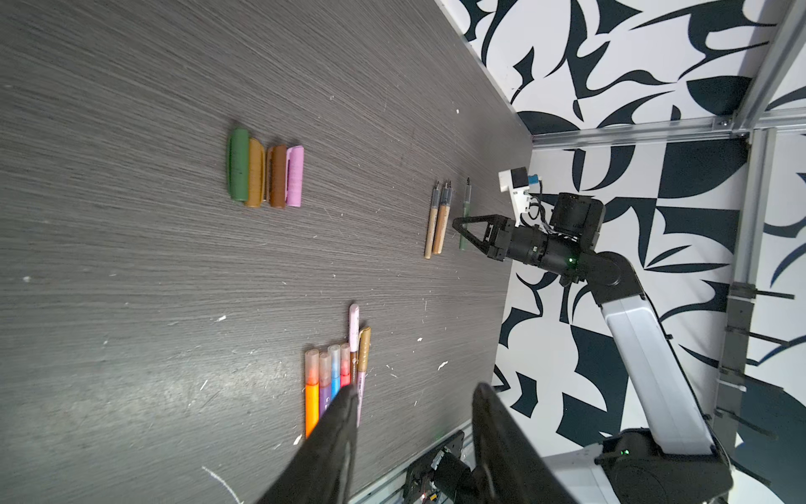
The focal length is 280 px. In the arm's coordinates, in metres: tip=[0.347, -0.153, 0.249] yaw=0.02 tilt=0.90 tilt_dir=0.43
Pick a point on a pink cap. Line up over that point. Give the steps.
Pink cap: at (295, 154)
Where the gripper would land: (203, 275)
Error right in the picture ≈ 0.083 m
Error up in the picture ≈ 0.103 m
Picture right, in the arm's axes = (cos(yaw), sin(yaw)) = (cos(0.02), sin(0.02)) = (1.000, 0.020)
Picture up, in the arm's axes = (-sin(yaw), cos(yaw)) = (-0.020, 1.000)
Move = error right · picture right + error up · picture up = 0.083 · (1.000, 0.020) + 0.103 · (-0.020, 1.000) = (0.081, 0.105) m
Goal = tip + move = (0.347, -0.153) + (0.081, 0.105) = (0.428, -0.048) m
Distance to move = √(0.081² + 0.105²) = 0.133 m
Lined up already (within 0.02 m)? 0.133 ≥ 0.02, so no
